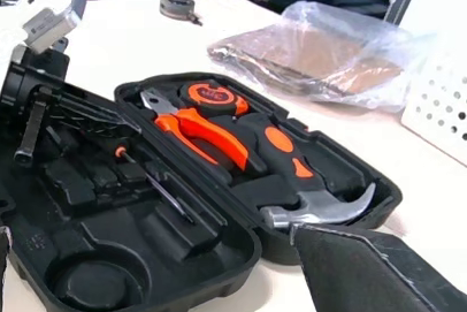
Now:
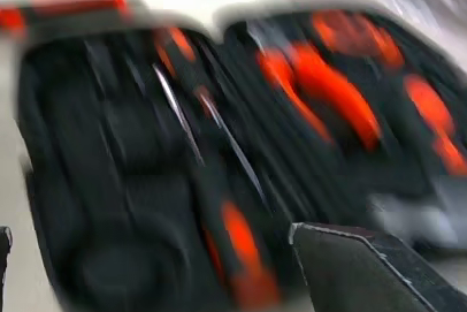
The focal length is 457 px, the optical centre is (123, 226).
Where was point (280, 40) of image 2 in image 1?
[162, 100]
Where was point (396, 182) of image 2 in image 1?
[275, 195]
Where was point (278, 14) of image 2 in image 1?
[155, 82]
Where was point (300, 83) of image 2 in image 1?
[186, 131]
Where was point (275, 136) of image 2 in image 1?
[183, 171]
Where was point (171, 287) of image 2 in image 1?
[141, 291]
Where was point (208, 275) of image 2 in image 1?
[167, 277]
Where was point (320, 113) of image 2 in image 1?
[209, 153]
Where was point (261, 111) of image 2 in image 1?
[167, 154]
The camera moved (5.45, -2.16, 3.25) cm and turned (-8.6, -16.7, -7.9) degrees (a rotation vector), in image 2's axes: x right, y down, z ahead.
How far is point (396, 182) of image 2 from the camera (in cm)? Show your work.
In image 1: (275, 195)
Lens distortion: small
Without the rotation = (275, 195) rotated by (8.6, 16.7, 7.9) degrees = (458, 149)
Parallax in x = 458 − 396 = 62 px
Pixels from centre = 458 − 123 = 335 px
Depth = (focal length × move right − pixels from centre × move ahead) ÷ parallax = (457 × 5.45 − 335 × 3.25) ÷ 62 = (2490.65 − 1088.75) ÷ 62 = 1401.9 ÷ 62 = 22.6 cm
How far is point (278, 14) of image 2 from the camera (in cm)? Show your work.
In image 1: (155, 82)
Lens distortion: small
Without the rotation = (155, 82) rotated by (8.6, 16.7, 7.9) degrees = (331, 4)
Parallax in x = 331 − 278 = 53 px
Pixels from centre = 331 − 123 = 208 px
Depth = (focal length × move right − pixels from centre × move ahead) ÷ parallax = (457 × 5.45 − 208 × 3.25) ÷ 53 = (2490.65 − 676) ÷ 53 = 1814.65 ÷ 53 = 34.2 cm
